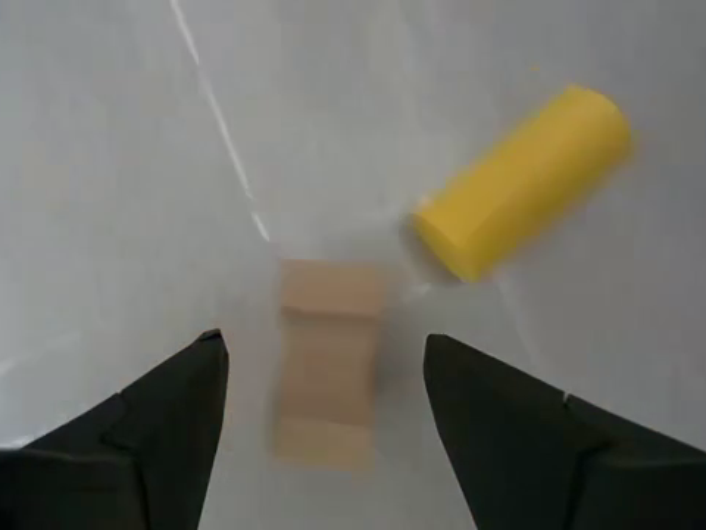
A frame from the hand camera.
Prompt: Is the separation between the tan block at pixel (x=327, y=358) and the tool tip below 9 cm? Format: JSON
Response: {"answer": true}

